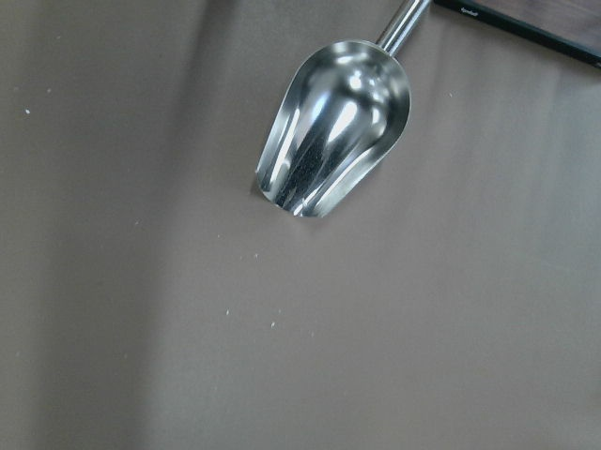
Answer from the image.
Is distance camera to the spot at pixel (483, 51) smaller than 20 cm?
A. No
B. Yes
A. No
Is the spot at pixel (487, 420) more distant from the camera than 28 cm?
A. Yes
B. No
A. Yes
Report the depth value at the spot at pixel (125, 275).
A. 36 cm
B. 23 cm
A. 36 cm
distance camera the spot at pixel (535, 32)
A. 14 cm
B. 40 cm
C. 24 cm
B. 40 cm
